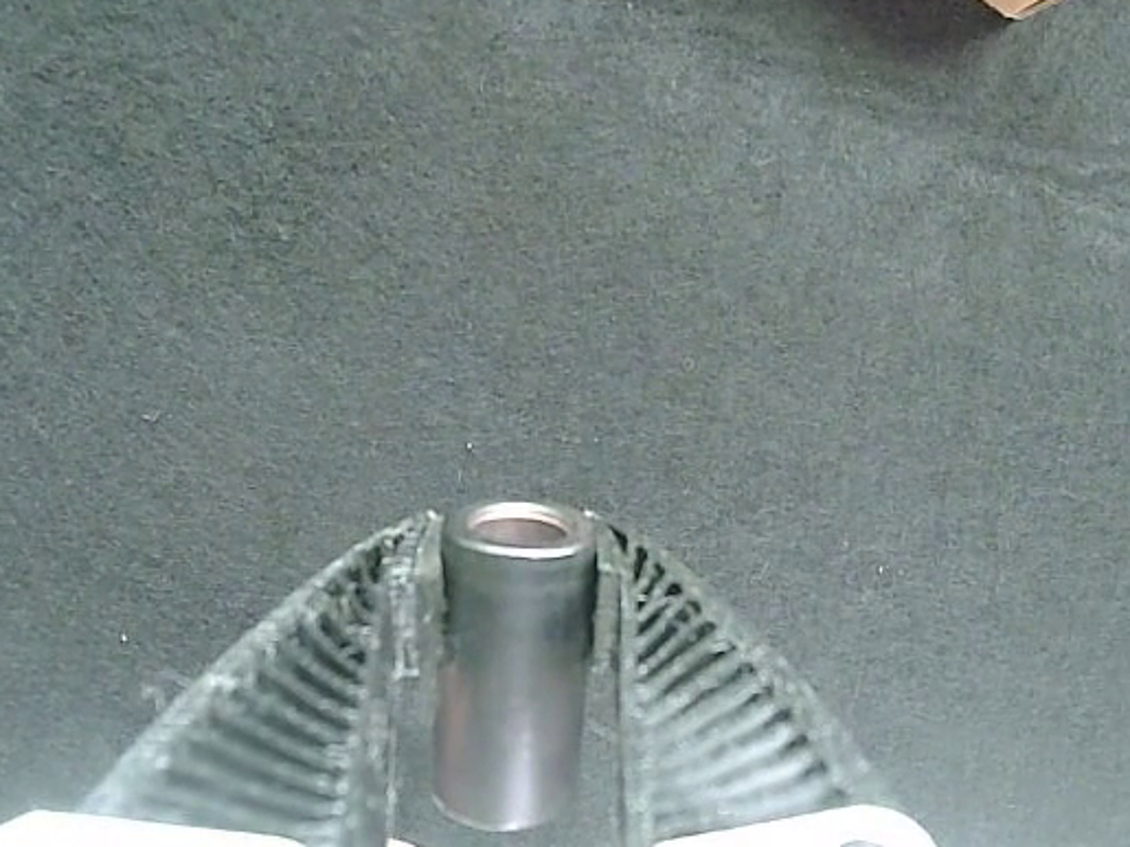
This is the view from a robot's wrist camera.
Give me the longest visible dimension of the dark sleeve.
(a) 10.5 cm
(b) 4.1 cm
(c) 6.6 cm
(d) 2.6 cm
b
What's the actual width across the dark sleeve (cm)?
1.8 cm
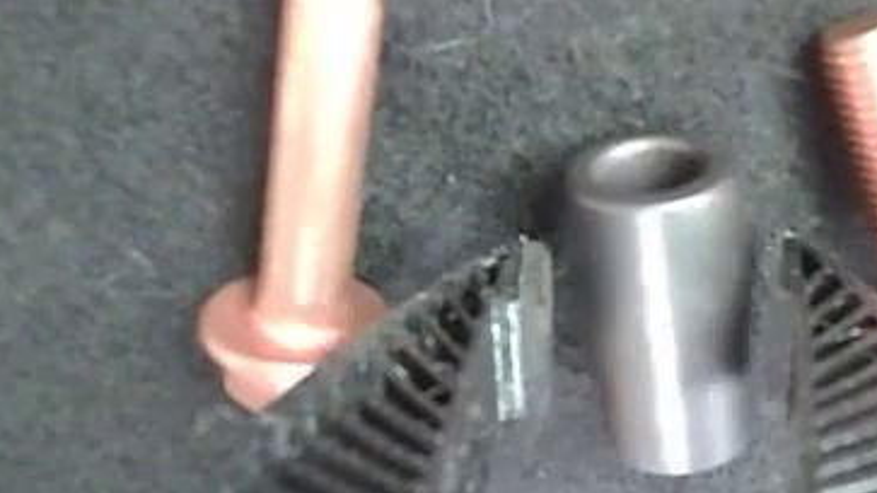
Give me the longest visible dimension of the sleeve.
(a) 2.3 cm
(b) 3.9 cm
b
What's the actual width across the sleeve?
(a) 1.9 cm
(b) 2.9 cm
a
